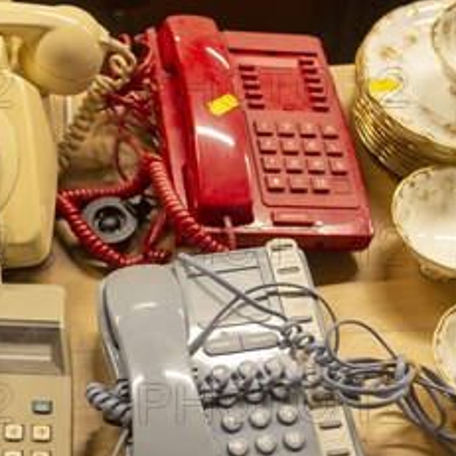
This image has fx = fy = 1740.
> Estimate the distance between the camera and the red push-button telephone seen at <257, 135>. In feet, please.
About 4.4ft.
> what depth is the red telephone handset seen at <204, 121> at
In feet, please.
About 4.4ft.
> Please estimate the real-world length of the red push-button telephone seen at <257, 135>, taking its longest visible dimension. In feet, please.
About 0.7ft.
